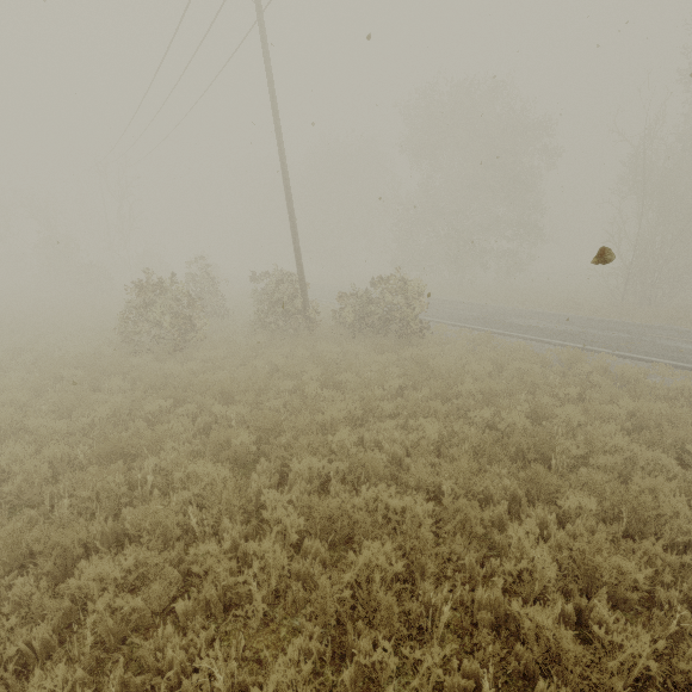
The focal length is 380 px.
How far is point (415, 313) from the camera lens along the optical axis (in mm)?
13852

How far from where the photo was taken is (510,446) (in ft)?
21.1

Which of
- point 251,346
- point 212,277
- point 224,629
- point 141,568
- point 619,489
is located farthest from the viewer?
point 212,277

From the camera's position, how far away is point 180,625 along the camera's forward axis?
13.1 feet

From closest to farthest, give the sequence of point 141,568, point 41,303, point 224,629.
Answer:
point 224,629 < point 141,568 < point 41,303

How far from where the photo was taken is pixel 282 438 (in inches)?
280

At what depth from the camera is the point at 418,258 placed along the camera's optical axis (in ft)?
108

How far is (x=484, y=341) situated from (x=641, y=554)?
10065mm

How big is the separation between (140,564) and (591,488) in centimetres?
648

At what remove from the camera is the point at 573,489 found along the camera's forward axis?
584 cm

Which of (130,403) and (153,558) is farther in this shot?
(130,403)

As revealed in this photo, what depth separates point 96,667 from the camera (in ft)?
11.7

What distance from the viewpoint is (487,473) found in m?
5.78

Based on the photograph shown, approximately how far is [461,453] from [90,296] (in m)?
28.7

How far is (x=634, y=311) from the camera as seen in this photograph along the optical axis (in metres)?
21.1

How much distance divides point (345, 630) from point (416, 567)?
1.02m

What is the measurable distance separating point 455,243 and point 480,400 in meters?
24.0

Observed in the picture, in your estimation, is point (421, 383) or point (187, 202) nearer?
point (421, 383)

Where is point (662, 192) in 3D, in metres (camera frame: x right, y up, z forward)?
(17.99, 8.72, 21.69)

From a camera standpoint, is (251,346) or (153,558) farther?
(251,346)

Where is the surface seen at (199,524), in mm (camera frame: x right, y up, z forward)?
(-1930, -2351, 5049)

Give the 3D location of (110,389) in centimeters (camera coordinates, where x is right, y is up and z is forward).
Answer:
(-631, -116, 1021)

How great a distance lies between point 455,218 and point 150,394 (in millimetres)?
27741
